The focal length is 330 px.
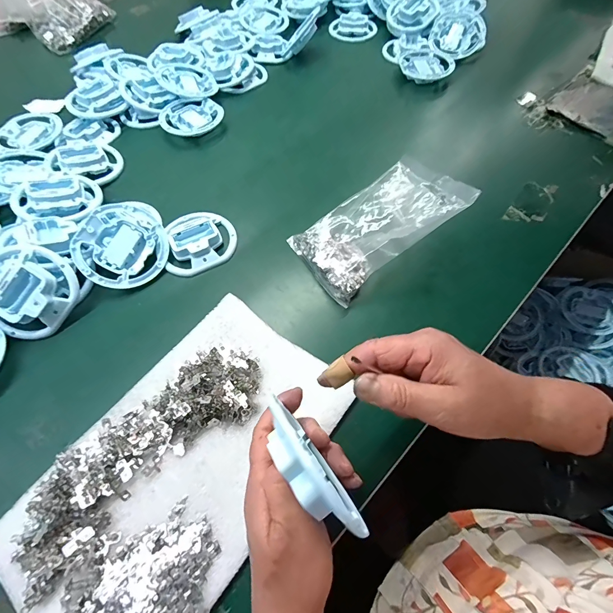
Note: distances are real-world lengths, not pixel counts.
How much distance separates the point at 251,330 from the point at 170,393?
103mm

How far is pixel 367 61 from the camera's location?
698 mm

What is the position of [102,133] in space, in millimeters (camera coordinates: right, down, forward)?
(-348, -296, 558)

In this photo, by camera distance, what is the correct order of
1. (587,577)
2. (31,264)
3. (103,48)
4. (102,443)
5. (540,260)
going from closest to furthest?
(587,577), (102,443), (31,264), (540,260), (103,48)

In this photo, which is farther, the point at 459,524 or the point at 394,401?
the point at 459,524

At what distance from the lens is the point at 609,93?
0.57 metres

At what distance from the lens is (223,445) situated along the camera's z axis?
0.31 m

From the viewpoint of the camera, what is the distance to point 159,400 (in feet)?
1.06

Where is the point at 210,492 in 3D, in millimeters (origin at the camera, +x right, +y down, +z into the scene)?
(-85, 166, 292)

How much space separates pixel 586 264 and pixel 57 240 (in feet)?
3.27

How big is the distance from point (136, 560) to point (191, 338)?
0.20 metres

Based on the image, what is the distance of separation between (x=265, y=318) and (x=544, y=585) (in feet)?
1.11

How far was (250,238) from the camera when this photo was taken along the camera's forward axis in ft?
1.45

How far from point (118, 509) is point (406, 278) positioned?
38.0 centimetres

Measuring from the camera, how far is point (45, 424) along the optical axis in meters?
0.33

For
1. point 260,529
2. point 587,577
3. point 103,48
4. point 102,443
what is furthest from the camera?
point 103,48

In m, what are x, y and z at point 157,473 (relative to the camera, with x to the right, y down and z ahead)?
(-0.136, 0.152, 0.297)

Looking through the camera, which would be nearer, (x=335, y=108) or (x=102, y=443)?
(x=102, y=443)

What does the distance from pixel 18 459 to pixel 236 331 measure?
0.24m

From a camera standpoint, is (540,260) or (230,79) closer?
(540,260)

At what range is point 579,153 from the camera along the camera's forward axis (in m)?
0.52

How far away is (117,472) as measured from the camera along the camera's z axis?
0.958 feet

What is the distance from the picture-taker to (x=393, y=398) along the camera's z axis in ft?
0.71
